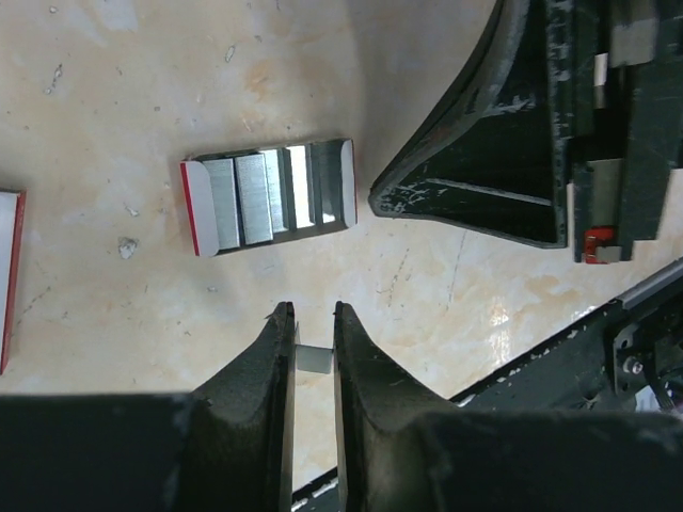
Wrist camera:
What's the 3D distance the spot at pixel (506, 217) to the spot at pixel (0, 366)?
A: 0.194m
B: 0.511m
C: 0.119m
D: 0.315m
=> A
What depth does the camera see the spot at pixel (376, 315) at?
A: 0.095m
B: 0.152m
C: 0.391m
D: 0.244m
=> D
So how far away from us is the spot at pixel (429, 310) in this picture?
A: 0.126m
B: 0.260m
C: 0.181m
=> B
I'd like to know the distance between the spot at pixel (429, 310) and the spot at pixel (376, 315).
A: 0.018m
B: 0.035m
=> B
